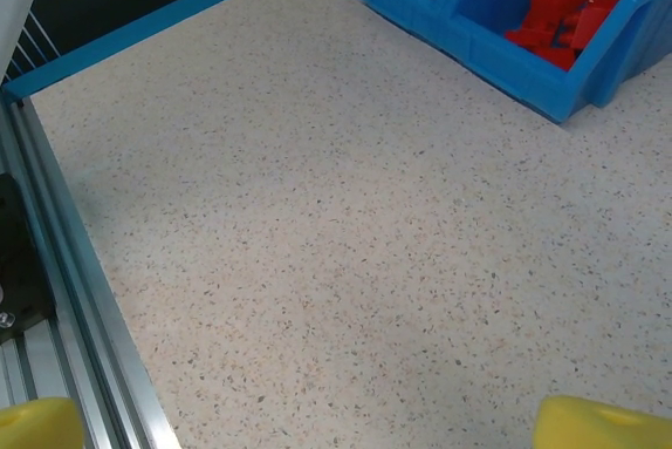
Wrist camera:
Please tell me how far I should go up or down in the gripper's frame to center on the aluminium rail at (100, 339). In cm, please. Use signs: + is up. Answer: -15.6
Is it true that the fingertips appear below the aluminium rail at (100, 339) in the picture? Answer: yes
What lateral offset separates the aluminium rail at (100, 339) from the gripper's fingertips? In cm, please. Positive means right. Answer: -16.3
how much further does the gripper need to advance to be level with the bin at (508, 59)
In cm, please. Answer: 35.7
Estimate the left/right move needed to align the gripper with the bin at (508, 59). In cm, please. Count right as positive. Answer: 17.7
